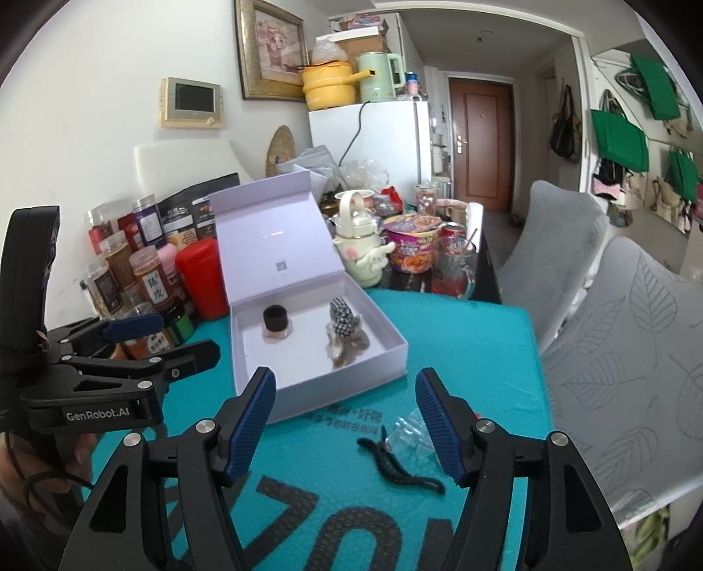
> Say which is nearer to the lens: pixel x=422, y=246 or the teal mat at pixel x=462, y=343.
teal mat at pixel x=462, y=343
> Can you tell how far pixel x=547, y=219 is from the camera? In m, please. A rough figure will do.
0.65
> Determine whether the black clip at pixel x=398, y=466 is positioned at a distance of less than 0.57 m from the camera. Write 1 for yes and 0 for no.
1
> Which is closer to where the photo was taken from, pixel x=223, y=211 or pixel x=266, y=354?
pixel x=266, y=354
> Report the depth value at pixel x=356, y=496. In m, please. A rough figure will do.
0.22
